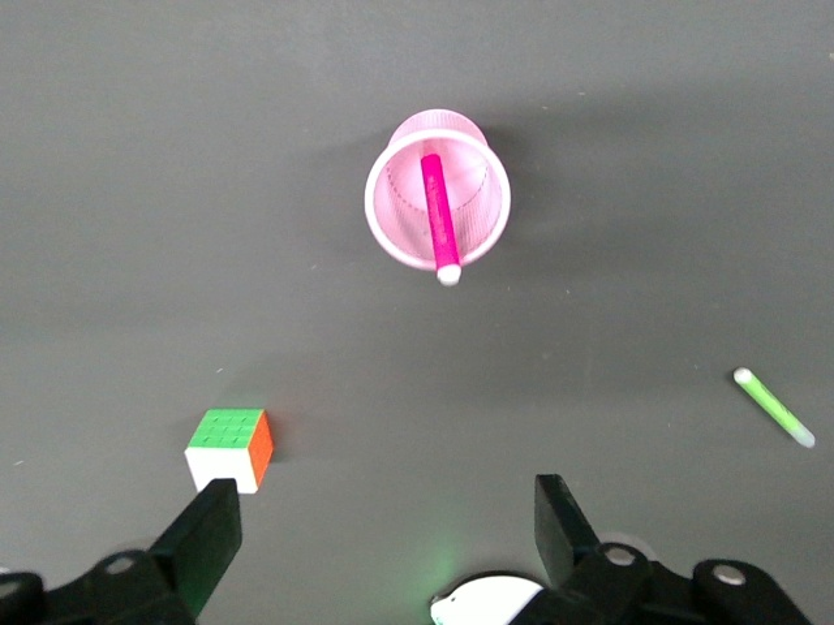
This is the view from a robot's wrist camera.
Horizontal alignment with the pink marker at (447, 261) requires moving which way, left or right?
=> right
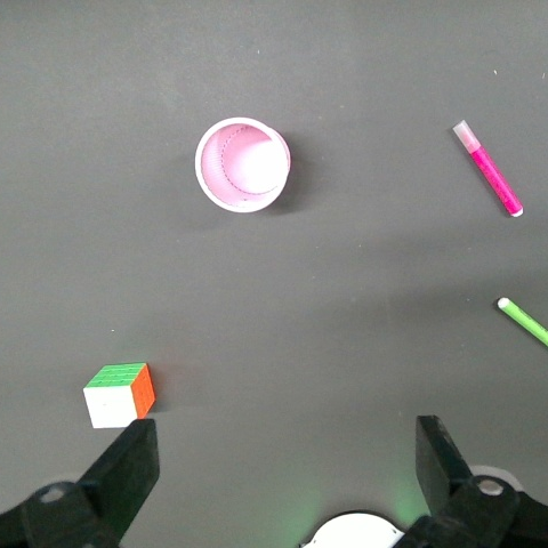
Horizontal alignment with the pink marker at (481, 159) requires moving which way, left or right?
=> right
